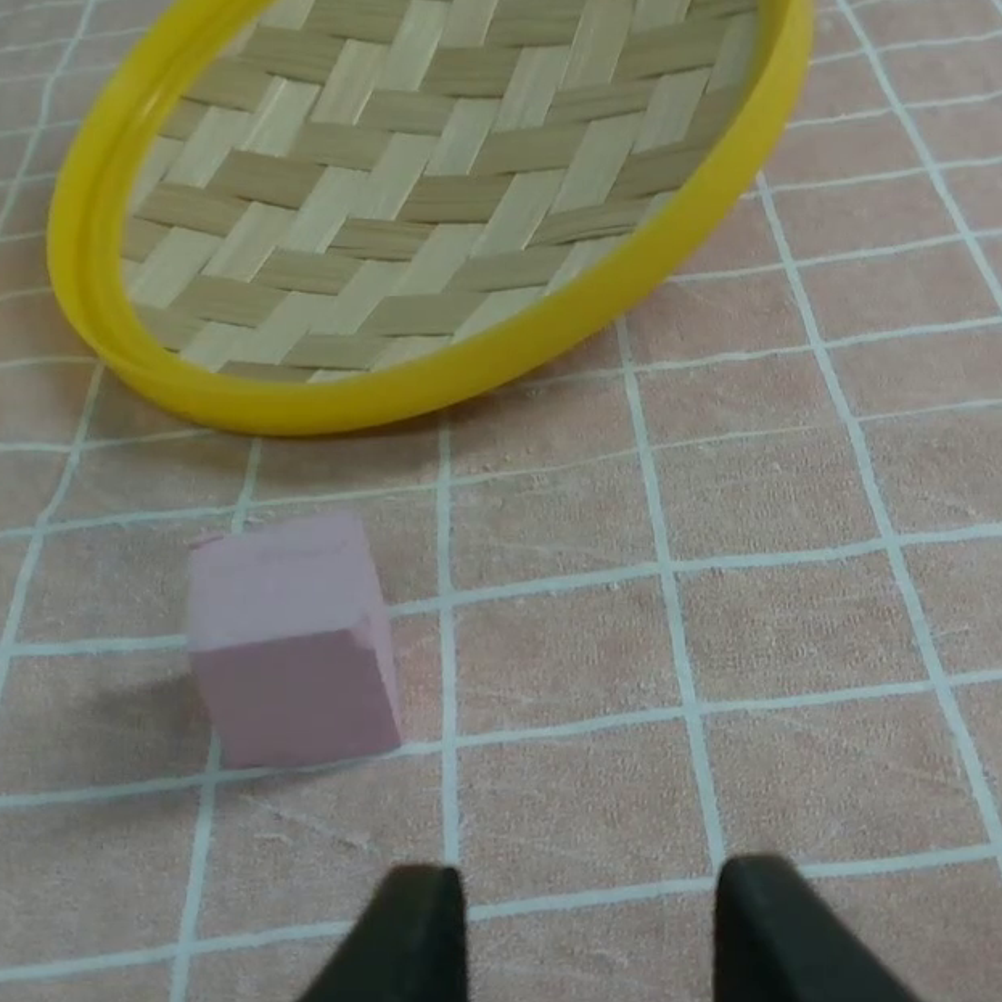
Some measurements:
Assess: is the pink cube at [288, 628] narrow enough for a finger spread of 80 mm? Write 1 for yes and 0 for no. 1
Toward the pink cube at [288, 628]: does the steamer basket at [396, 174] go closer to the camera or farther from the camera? closer
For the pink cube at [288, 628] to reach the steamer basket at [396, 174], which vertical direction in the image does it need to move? up
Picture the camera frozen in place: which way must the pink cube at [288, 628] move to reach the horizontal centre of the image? right
